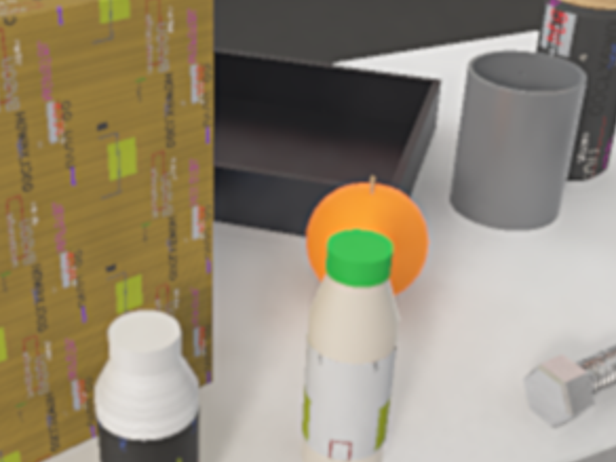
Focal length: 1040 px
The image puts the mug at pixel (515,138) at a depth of 698 mm.
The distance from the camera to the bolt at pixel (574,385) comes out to 540 mm.
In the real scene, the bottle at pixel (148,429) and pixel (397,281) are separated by 222 mm, point to point.
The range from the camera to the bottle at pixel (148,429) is 439 mm.
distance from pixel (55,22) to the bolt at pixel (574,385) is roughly 314 mm
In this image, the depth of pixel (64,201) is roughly 454 mm.
